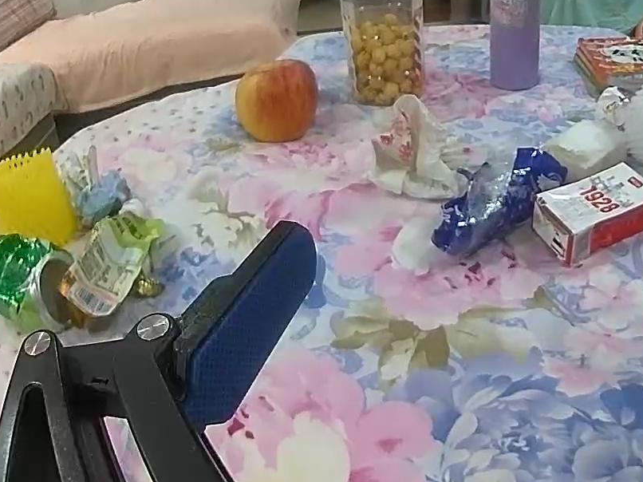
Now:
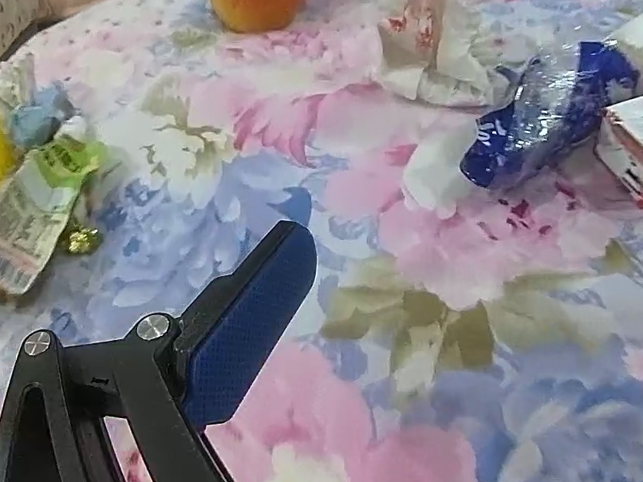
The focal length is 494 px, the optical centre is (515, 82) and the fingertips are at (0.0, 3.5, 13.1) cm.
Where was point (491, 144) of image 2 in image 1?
[451, 222]
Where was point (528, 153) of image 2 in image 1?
[474, 227]
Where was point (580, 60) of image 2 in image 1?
[516, 161]
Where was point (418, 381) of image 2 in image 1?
[396, 373]
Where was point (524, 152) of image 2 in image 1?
[472, 226]
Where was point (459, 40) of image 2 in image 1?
[431, 151]
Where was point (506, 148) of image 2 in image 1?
[459, 224]
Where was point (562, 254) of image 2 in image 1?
[501, 297]
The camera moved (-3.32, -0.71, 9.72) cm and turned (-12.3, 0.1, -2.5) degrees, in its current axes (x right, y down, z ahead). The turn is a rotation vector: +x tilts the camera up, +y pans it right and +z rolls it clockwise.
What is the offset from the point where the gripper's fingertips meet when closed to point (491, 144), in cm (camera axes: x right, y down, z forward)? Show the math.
Match in image 1: (451, 222)
Lens distortion: too large to triangulate
Depth by eye ≈ 21.9 cm
Right of the camera = (x - centre x) * depth / focal length = (491 - 515) * 21.9 / 494 = -1.1 cm
Down from the camera = (y - centre y) * depth / focal length = (144 - 82) * 21.9 / 494 = 2.7 cm
Offset = (right, down, depth) - fingertips = (-1.1, 2.7, 21.9) - (0.0, 3.5, 13.1) = (-1.1, -0.8, 8.8) cm
If I closed now, would that point be between the fingertips? no
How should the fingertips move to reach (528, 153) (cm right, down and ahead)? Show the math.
Match in image 1: (474, 227)
Lens distortion: small
With the camera's turn undone = (474, 227) rotated by (12.3, -0.1, 2.5) degrees = (471, 115)
Parallax in x = 471 - 528 = -57 px
Pixels from centre = 471 - 515 = -44 px
Depth = (focal length * move right - pixels from centre * move ahead) / parallax = (494 * (-3.32) - (-44) * 9.72) / (-57) = (-1640.08 - (-427.68)) / (-57) = -1212.4 / (-57) = 21.3 cm
Right of the camera = (x - centre x) * depth / focal length = (528 - 515) * 21.3 / 494 = 0.6 cm
Down from the camera = (y - centre y) * depth / focal length = (153 - 82) * 21.3 / 494 = 3.1 cm
Offset = (right, down, depth) - fingertips = (0.6, 3.1, 21.3) - (0.0, 3.5, 13.1) = (0.6, -0.4, 8.2) cm
If I closed now, would that point be between the fingertips? no
